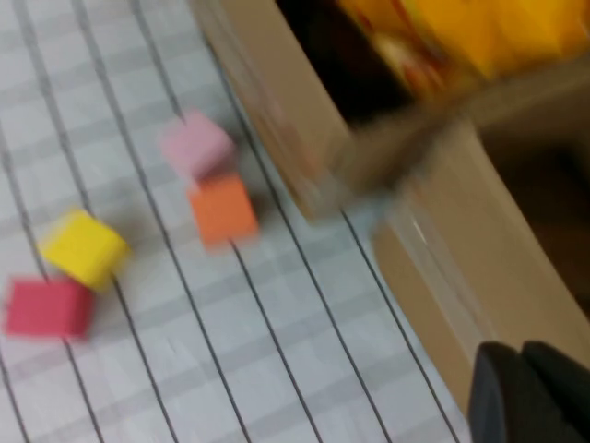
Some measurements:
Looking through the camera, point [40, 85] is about 39.8 cm away.
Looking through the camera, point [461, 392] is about 34.2 cm away.
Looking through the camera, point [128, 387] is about 34.8 cm away.
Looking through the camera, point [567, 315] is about 18.9 cm away.
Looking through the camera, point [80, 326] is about 33.7 cm away.
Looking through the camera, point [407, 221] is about 28.6 cm away.
